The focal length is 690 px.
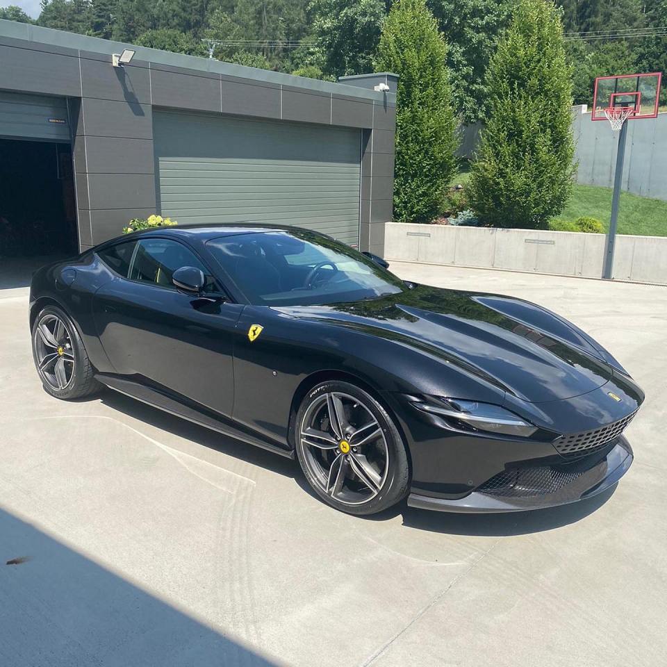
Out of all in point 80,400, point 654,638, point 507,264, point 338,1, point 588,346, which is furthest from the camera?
point 338,1

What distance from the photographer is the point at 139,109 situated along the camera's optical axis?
457 inches

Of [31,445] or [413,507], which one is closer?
[413,507]

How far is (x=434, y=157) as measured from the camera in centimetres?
1864

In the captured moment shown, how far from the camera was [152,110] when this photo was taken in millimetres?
12039

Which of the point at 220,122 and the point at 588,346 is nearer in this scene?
the point at 588,346

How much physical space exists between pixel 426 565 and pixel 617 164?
12933 mm

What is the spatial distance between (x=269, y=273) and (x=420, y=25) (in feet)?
54.1

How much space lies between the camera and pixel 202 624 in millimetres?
2672

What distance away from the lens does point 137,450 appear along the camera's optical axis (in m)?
4.38

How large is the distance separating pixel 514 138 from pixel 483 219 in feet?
7.03

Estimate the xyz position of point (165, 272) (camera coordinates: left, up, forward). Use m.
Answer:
(1.11, 0.40, 4.54)

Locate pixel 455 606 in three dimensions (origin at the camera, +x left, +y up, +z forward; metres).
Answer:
(-0.50, -1.11, 2.81)

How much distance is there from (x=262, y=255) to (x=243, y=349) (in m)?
0.83

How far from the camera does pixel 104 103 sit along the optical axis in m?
11.2

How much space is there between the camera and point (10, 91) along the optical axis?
10180mm

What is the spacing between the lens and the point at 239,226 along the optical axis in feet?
15.8

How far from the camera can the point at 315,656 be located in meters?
2.49

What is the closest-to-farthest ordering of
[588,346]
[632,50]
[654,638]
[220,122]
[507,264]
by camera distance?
1. [654,638]
2. [588,346]
3. [220,122]
4. [507,264]
5. [632,50]

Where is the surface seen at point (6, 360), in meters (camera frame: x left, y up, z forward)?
(3.13, -0.26, 6.61)

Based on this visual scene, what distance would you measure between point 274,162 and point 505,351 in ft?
38.7

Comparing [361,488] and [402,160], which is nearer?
[361,488]

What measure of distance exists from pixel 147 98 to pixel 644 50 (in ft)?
175
